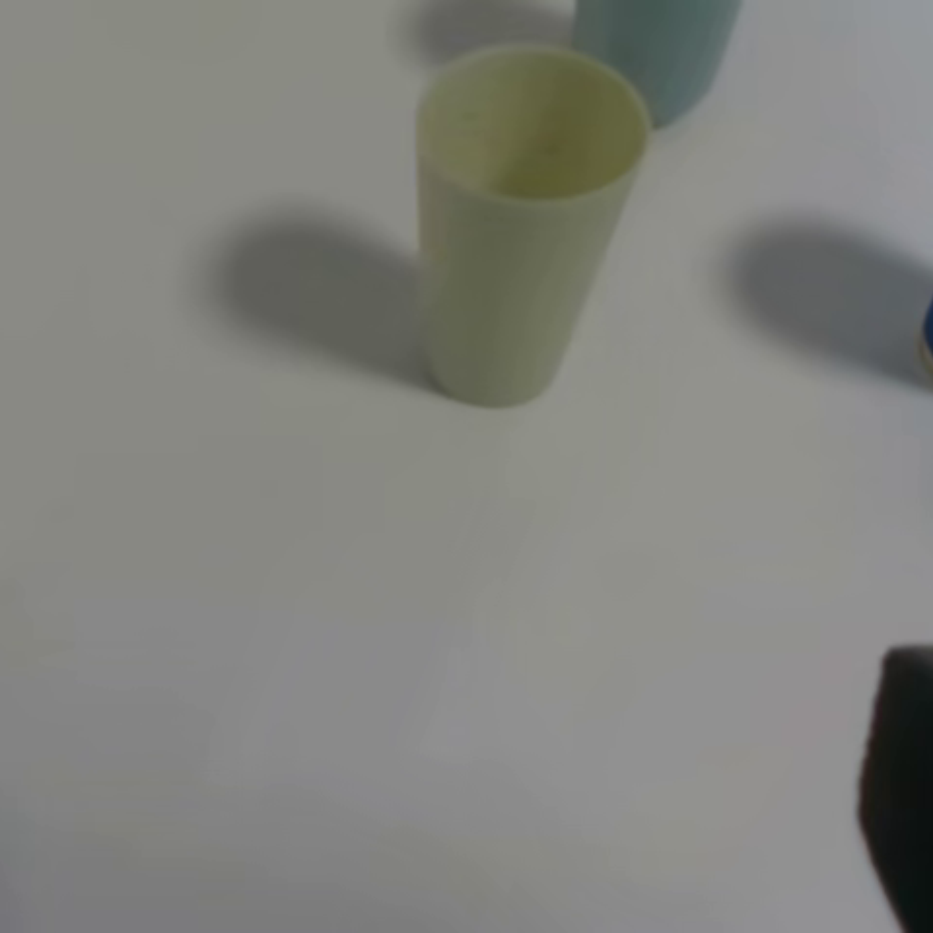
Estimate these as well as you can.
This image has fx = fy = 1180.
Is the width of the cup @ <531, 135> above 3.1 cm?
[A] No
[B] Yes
B
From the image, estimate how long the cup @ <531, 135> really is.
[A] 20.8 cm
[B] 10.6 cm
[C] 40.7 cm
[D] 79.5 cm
B
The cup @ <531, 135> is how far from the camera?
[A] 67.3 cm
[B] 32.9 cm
B
